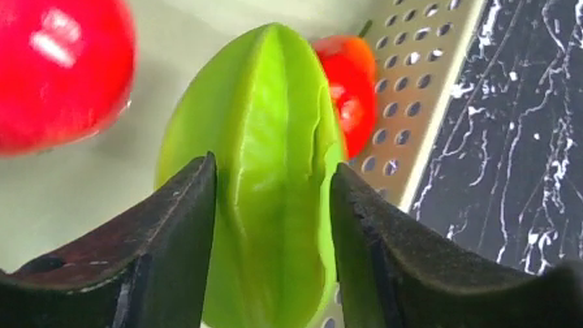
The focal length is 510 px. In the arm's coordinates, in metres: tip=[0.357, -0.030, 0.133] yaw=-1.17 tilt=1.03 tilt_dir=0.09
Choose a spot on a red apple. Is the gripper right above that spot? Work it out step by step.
Red apple: pixel (21, 41)
Where the gripper would land: (270, 171)
Error right in the image ≈ -0.068 m
Error up in the image ≈ 0.041 m
Image right, in the arm's axes = (cos(yaw), sin(yaw)) = (cos(-1.17), sin(-1.17)) = (0.390, -0.921)
Image up, in the arm's axes = (-sin(yaw), cos(yaw)) = (0.921, 0.390)
Move = error right * image right + error up * image up = -0.068 * (0.390, -0.921) + 0.041 * (0.921, 0.390) = (0.011, 0.079) m
Goal = tip + move = (0.357, -0.030) + (0.011, 0.079) = (0.368, 0.049) m
Length of the move = sqrt(0.011^2 + 0.079^2) = 0.080 m
Lined up (within 0.02 m)? 0.080 >= 0.02, so no
